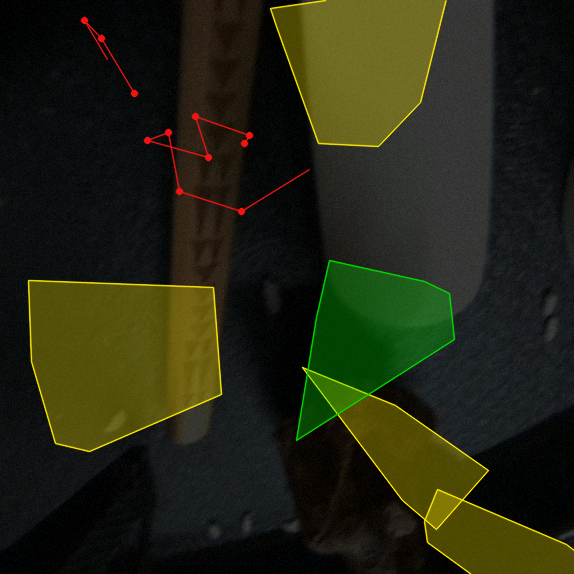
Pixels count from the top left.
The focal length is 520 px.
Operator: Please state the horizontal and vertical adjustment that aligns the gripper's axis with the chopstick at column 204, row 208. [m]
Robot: 0.010 metres to the left, then 0.052 metres up
